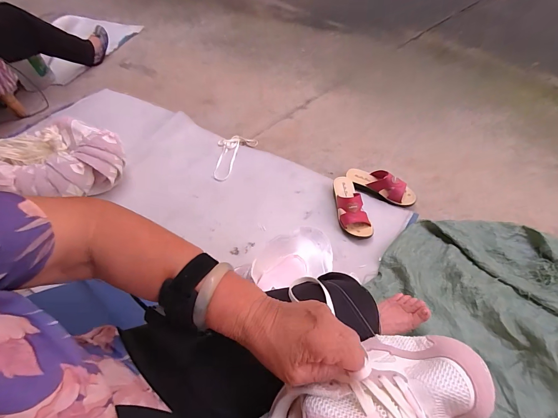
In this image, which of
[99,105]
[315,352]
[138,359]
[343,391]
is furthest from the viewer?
[99,105]

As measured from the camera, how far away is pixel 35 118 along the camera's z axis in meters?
1.344

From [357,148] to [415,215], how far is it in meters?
0.346

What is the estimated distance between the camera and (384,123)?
1.225 m

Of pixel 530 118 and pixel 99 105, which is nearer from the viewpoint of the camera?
pixel 530 118

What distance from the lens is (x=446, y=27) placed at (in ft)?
5.947

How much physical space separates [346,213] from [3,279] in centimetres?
78.2

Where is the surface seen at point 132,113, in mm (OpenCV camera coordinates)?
(-653, -429, 1345)

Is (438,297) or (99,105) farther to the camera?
(99,105)

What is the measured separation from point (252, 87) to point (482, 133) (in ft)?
3.261

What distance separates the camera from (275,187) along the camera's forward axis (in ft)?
3.461

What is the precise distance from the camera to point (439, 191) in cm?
99.5

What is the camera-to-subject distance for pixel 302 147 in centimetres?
115.9

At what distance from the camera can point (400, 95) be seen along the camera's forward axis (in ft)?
4.461

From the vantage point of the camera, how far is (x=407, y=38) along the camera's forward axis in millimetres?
1738

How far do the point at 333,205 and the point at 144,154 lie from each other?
0.763 m

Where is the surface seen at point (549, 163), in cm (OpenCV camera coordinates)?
(94.4, -15.9, 105.2)

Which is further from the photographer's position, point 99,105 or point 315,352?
point 99,105

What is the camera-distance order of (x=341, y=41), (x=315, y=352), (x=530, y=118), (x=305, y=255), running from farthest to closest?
(x=341, y=41) > (x=530, y=118) > (x=305, y=255) > (x=315, y=352)

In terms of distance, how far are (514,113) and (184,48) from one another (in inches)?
64.77

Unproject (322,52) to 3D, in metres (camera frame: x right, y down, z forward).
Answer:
(0.232, -0.826, 1.589)

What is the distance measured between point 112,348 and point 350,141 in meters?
1.031

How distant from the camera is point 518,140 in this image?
1.133 meters
